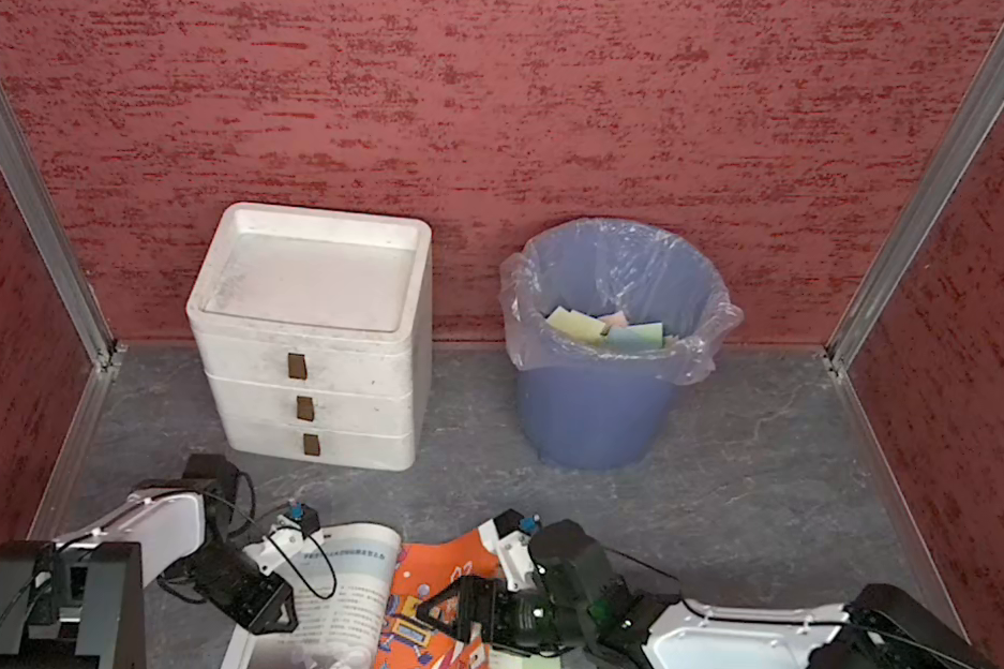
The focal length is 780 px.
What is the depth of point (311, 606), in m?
0.929
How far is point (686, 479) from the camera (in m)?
1.074
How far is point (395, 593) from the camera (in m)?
0.954
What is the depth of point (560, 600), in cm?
72.7
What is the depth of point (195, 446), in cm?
110.8
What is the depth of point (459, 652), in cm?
88.0
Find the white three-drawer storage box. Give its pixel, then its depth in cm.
(317, 345), 90.8 cm
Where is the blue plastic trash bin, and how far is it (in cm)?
(604, 356), 84.5 cm
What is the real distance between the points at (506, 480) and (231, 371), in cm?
39.5
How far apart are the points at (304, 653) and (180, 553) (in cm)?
28.7
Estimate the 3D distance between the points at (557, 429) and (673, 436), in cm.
24.3
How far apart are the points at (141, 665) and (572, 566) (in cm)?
36.4
